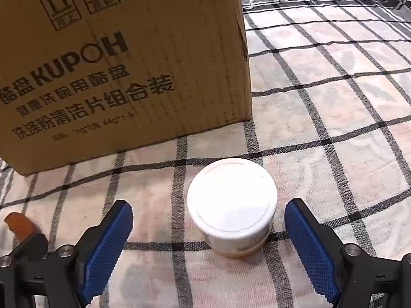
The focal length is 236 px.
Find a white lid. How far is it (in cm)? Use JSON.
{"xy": [232, 212], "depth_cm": 9.4}
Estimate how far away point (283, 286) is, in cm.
10.1
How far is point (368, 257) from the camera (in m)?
0.06
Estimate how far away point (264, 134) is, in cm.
16.5
